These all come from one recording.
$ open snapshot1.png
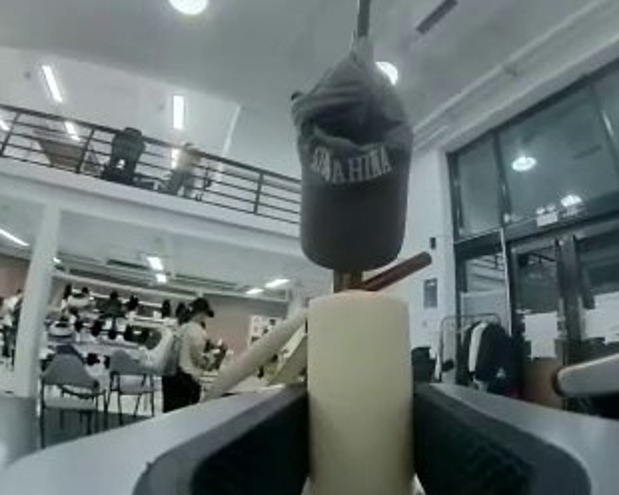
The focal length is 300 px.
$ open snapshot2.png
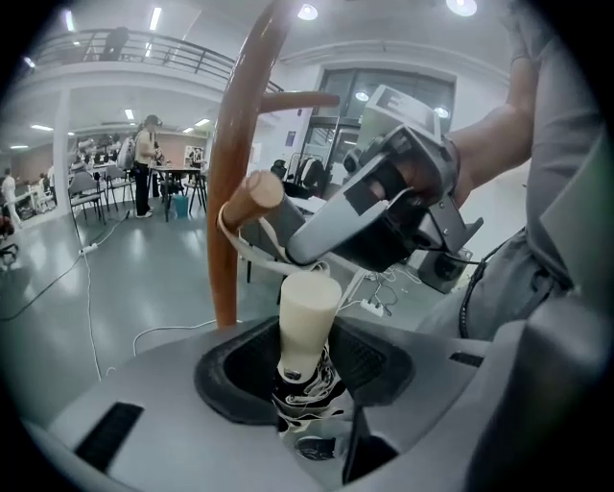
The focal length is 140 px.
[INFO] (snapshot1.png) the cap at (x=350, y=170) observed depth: 0.3 meters
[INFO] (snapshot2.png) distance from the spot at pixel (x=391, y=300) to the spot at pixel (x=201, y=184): 3.3 meters
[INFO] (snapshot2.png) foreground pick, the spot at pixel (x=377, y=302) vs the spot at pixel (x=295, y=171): the spot at pixel (x=377, y=302)
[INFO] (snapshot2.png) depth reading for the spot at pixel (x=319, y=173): 3.3 meters
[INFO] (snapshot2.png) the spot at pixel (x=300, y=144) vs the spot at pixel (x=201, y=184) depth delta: 1.6 meters
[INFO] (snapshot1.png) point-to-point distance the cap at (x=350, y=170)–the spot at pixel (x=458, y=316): 4.5 meters
